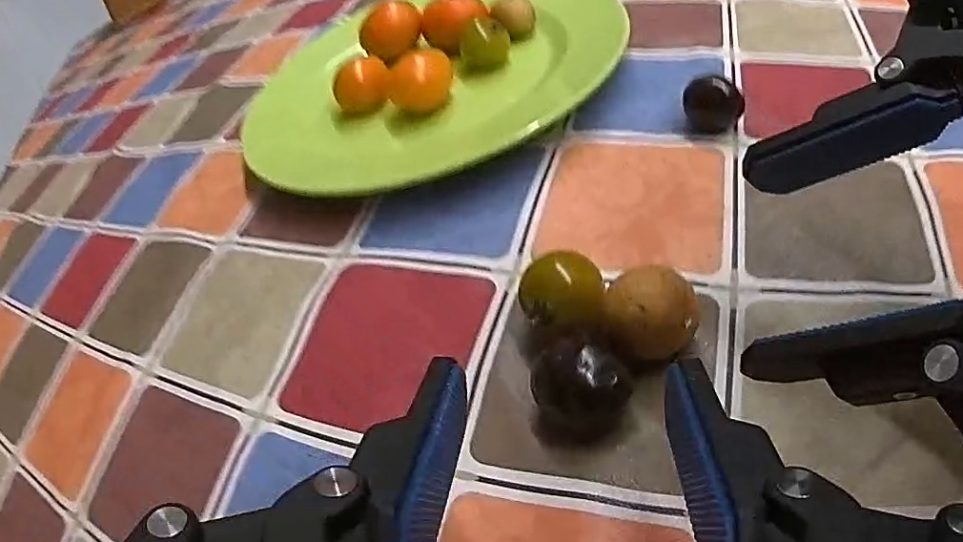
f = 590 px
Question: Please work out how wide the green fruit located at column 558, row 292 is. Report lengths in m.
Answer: 0.025

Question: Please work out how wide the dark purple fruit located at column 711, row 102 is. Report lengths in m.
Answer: 0.026

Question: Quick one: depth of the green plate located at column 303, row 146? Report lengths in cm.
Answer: 27.6

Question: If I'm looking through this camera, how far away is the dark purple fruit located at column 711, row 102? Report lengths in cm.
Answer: 23.4

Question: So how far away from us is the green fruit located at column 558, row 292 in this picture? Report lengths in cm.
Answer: 17.0

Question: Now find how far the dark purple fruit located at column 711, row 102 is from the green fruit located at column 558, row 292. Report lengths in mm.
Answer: 114

